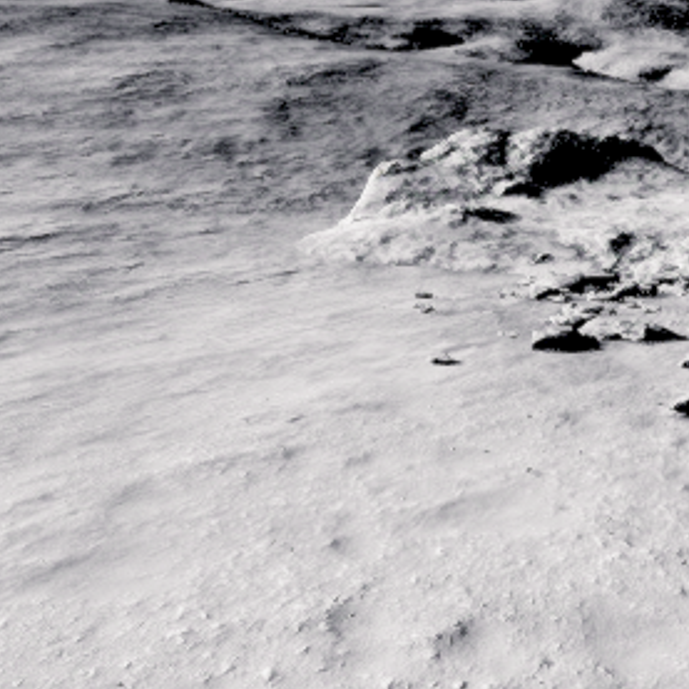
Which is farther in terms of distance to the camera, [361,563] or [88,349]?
[88,349]

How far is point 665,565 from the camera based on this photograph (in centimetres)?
803

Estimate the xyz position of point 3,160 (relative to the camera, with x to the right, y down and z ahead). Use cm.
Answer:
(-2380, -1313, 5546)

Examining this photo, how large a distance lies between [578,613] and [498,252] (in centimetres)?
2422

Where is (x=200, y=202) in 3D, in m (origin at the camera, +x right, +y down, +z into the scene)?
(-8.22, -8.31, 45.28)

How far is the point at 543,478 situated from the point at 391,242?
22.9m

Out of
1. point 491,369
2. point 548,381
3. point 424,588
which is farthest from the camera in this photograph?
point 491,369

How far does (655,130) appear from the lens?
70.5 m

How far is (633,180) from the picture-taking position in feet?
143

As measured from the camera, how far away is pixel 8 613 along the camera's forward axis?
27.3 ft

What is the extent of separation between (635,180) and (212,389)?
35.7 meters

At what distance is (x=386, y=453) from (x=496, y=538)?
2.82 metres

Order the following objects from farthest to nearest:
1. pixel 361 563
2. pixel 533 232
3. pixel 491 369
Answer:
pixel 533 232, pixel 491 369, pixel 361 563

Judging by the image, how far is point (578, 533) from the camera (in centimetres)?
881

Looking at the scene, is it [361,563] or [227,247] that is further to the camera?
[227,247]

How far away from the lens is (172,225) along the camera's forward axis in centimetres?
3875

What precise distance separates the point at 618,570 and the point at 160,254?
26.3 m

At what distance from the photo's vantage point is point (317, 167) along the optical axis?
57.0 meters

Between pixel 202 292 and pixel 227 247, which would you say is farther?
pixel 227 247

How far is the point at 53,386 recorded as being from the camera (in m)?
15.9

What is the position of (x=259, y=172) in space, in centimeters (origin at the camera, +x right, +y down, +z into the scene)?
(-588, -1214, 5458)

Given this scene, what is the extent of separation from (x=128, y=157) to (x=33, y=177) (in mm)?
8185

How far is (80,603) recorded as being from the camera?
330 inches
